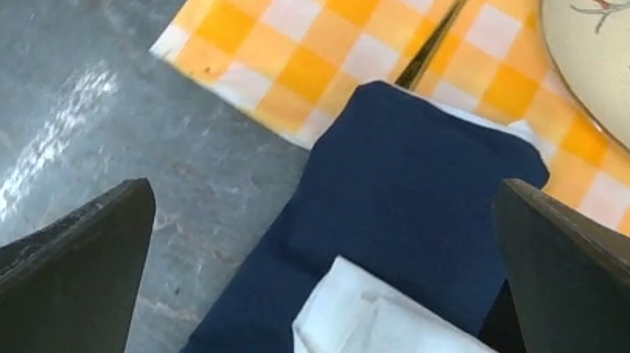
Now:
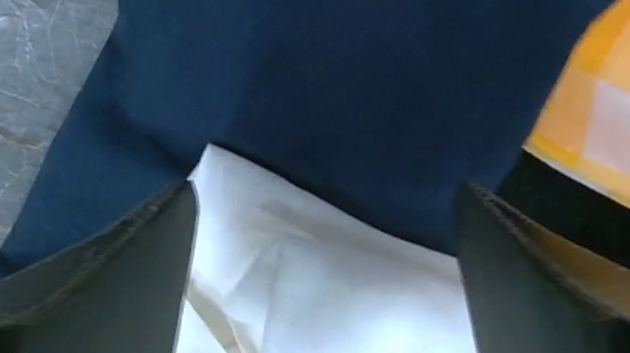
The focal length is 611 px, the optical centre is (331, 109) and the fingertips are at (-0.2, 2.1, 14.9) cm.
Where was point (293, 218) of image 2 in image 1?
[382, 297]
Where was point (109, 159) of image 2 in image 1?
[277, 267]
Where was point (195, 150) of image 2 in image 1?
[327, 261]
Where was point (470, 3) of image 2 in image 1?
[473, 181]
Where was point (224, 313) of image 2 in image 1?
out of view
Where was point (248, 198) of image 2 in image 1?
[357, 287]
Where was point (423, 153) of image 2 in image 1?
[453, 263]
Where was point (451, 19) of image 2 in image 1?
[465, 188]
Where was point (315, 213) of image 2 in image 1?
[394, 295]
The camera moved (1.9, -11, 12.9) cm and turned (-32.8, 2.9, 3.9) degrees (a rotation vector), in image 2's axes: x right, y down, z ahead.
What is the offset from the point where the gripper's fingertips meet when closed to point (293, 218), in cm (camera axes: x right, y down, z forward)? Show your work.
Same point in image 1: (382, 297)
Lens distortion: small
Without the rotation = (382, 297) rotated by (32.8, -2.9, -3.9) degrees = (350, -65)
Shift in y = -65 - 218 = -283 px
Pixels from centre = -65 - 109 = -174 px
Depth = (focal length * move down - pixels from centre * move ahead) / shift = (611 * (-11) - (-174) * 12.9) / (-283) = (-6721 - (-2244.6)) / (-283) = -4476.4 / (-283) = 15.8 cm
Right of the camera = (x - centre x) * depth / focal length = (293 - 331) * 15.8 / 611 = -1.0 cm
Down from the camera = (y - centre y) * depth / focal length = (218 - 109) * 15.8 / 611 = 2.8 cm
From the fingertips = (right, down, depth) - fingertips = (-1.0, 2.8, 15.8) - (-0.2, 2.1, 14.9) = (-0.8, 0.7, 0.9) cm
If I closed now, would that point be between the fingertips? maybe
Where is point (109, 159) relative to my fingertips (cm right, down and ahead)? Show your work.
Same point in image 1: (277, 267)
Lens distortion: small
Without the rotation = (277, 267) rotated by (32.8, -2.9, -3.9) degrees = (242, -88)
Shift in y = -88 - 159 = -247 px
Pixels from centre = -88 - 109 = -197 px
Depth = (focal length * move down - pixels from centre * move ahead) / shift = (611 * (-11) - (-197) * 12.9) / (-247) = (-6721 - (-2541.3)) / (-247) = -4179.7 / (-247) = 16.9 cm
Right of the camera = (x - centre x) * depth / focal length = (109 - 331) * 16.9 / 611 = -6.1 cm
Down from the camera = (y - centre y) * depth / focal length = (159 - 109) * 16.9 / 611 = 1.4 cm
From the fingertips = (right, down, depth) - fingertips = (-6.1, 1.4, 16.9) - (-0.2, 2.1, 14.9) = (-5.9, -0.7, 2.0) cm
If I closed now, would that point be between the fingertips? no
